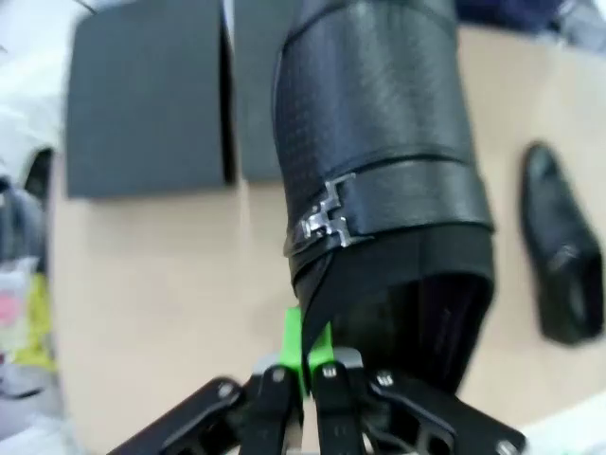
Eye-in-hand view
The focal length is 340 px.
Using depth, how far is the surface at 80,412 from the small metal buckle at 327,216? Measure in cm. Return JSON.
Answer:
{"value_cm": 50.1}
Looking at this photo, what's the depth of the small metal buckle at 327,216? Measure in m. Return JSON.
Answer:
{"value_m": 0.110}
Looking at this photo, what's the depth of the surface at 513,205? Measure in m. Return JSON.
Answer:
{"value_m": 0.405}
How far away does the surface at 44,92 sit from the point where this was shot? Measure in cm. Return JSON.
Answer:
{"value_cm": 63.7}
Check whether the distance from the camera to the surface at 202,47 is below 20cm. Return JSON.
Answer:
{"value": false}
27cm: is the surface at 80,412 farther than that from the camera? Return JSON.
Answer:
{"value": true}
